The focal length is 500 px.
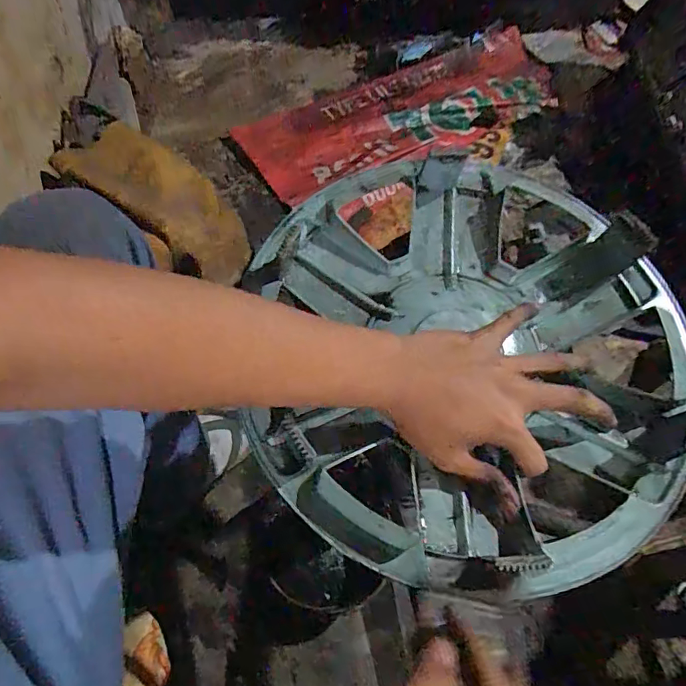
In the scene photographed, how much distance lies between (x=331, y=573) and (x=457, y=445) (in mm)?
461

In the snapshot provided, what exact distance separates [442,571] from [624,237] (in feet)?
1.020

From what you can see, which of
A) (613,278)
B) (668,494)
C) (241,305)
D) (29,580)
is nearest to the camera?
(241,305)

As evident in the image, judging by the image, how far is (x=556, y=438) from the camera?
1.336ft

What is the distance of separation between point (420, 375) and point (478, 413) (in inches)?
1.93

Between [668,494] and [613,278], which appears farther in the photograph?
[613,278]

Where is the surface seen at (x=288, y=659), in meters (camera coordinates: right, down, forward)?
(-0.076, 0.439, 0.662)

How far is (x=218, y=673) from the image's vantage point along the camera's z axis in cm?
64.5

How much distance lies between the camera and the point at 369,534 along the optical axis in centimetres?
33.8

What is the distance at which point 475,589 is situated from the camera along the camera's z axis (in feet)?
1.073

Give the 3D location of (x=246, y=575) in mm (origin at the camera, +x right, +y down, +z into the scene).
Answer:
(-145, 348, 715)

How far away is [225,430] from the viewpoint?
74.9 centimetres

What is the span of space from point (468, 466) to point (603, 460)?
0.111m

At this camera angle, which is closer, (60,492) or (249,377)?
(249,377)

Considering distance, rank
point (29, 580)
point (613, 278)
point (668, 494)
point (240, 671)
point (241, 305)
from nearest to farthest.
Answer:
point (241, 305), point (29, 580), point (668, 494), point (613, 278), point (240, 671)

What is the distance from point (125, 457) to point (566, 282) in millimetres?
405

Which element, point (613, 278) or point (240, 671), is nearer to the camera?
point (613, 278)

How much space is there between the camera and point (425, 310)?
432mm

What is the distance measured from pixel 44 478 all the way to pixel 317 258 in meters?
0.276

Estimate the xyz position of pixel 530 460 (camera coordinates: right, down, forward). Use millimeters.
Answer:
(130, 84, 368)

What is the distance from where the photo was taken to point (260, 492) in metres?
0.755

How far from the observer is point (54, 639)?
0.322 meters

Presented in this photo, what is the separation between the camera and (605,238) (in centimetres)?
45.2
